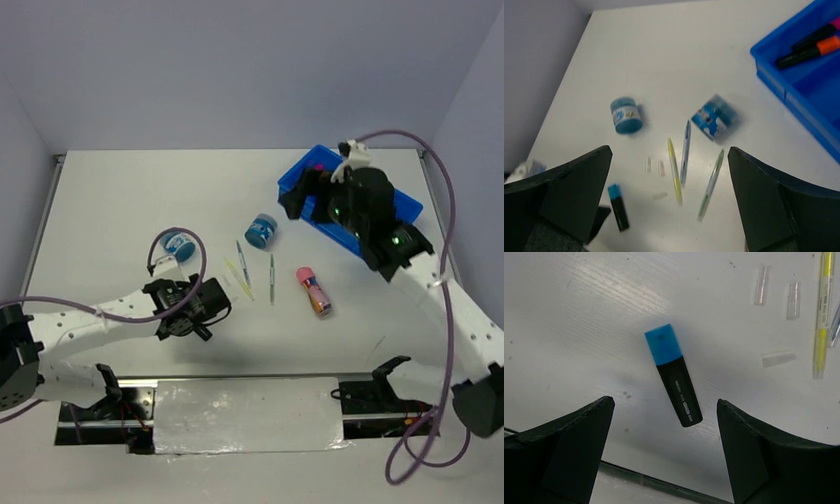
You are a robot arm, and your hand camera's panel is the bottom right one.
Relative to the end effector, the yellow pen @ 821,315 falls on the right.
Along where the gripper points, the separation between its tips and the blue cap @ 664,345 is 6.1 centimetres.
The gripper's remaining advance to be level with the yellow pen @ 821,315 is 9.9 centimetres.
